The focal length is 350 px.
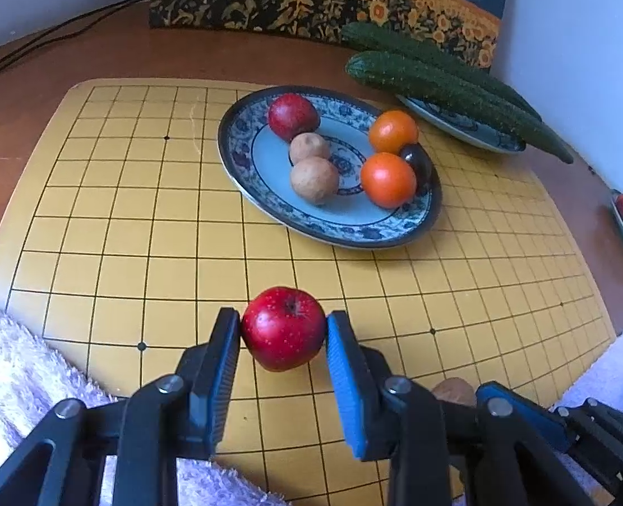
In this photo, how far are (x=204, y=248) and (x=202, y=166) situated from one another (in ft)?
0.191

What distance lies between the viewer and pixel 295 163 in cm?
19.8

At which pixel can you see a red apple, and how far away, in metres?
[284, 327], 0.108 metres

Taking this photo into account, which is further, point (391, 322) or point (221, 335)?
point (391, 322)

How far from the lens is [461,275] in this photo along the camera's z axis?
0.200 meters

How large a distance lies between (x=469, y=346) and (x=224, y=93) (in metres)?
0.242

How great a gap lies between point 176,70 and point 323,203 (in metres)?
0.187

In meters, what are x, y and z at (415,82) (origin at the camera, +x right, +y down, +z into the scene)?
(0.087, -0.135, 0.244)

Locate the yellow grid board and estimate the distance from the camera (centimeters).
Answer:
[137, 229], 15.5 centimeters

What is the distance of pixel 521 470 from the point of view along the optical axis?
0.055 metres

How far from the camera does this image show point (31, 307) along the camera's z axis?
115 mm

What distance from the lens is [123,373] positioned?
0.385ft

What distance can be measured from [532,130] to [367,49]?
0.192 meters

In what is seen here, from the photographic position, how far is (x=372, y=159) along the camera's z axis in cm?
19.2

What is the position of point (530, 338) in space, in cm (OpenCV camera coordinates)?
(14.5, 5.8, 18.8)

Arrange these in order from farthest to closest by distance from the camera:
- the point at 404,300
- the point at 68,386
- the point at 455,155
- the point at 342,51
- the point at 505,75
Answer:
the point at 505,75, the point at 342,51, the point at 455,155, the point at 404,300, the point at 68,386

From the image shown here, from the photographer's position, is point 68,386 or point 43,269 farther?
point 43,269

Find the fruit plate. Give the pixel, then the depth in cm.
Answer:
[283,206], 18.0 cm

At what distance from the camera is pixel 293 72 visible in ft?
0.960

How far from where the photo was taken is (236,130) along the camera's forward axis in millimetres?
201
